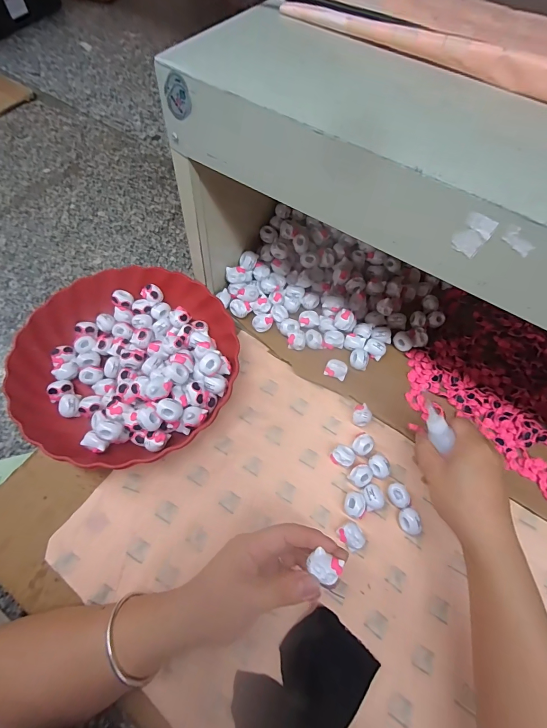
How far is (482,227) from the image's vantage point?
0.200 meters

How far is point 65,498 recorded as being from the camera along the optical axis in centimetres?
35.8

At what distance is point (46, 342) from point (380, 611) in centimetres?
45.3

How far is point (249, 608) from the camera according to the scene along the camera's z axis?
0.260 m

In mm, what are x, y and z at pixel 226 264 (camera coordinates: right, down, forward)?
(-60, -128, 444)

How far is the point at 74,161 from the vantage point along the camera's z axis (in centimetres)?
60.1

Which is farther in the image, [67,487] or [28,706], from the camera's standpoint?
[67,487]

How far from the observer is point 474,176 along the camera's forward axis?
7.82 inches

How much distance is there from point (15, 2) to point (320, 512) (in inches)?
46.48

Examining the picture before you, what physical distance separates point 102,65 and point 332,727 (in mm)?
1125

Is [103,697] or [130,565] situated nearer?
[103,697]

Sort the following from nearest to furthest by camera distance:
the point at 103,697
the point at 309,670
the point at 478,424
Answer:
the point at 103,697 → the point at 309,670 → the point at 478,424

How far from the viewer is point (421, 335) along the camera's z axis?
1.460ft

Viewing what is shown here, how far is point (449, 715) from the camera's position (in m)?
0.300

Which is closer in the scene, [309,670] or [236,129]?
[236,129]

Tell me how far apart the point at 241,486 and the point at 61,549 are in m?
0.181

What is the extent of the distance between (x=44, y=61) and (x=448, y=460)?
105.0cm

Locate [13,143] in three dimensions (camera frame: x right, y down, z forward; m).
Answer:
(-0.457, -0.389, 0.608)

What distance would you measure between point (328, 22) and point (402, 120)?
0.126m

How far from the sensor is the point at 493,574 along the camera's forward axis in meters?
0.267

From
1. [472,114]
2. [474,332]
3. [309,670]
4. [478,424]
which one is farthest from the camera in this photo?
[474,332]

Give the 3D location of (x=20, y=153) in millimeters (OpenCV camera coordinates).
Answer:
(-438, -364, 596)

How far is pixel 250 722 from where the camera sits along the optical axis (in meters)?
0.288
